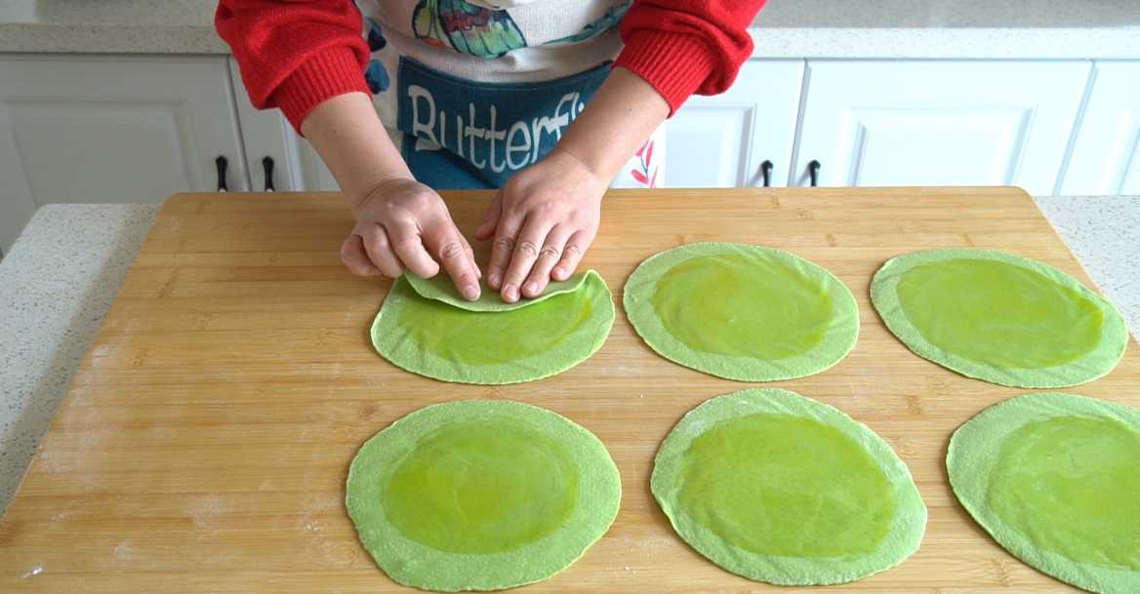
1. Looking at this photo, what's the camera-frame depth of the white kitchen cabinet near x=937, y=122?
1.74 metres
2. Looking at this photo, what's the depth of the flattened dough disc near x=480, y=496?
0.92 metres
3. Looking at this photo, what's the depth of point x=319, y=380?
1.01 metres
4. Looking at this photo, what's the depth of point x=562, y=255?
1.11 metres
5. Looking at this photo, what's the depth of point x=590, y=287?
1.11 metres
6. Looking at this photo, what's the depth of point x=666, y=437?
0.97 metres
